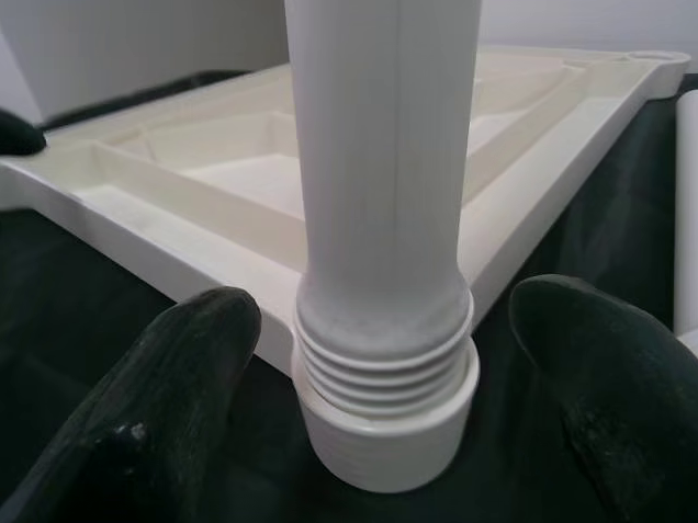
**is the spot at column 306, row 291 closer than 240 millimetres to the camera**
yes

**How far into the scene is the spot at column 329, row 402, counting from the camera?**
Around 103 millimetres.

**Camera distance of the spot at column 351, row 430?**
About 101 millimetres.

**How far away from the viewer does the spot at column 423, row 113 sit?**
Estimated at 68 millimetres.

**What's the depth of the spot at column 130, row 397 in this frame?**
Its depth is about 59 millimetres.

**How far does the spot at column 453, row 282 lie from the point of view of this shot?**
It's roughly 92 millimetres from the lens.

